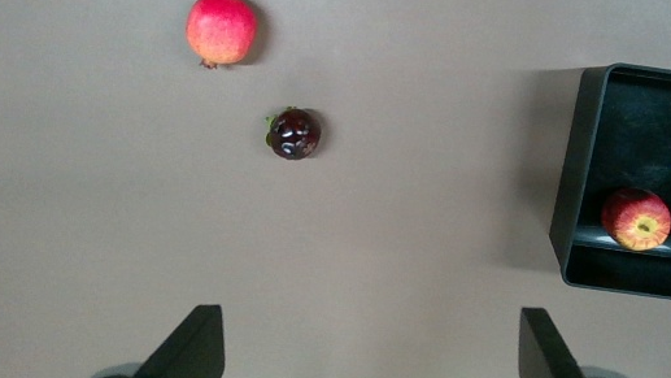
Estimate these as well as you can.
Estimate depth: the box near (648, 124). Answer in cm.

60.4 cm.

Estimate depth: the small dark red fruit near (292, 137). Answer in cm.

57.5 cm.

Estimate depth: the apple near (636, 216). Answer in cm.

56.3 cm.

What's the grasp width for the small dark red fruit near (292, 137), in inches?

It's about 2.3 in across.

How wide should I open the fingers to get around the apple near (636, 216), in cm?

Probably around 7.4 cm.

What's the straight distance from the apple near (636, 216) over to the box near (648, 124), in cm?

About 11.8 cm apart.

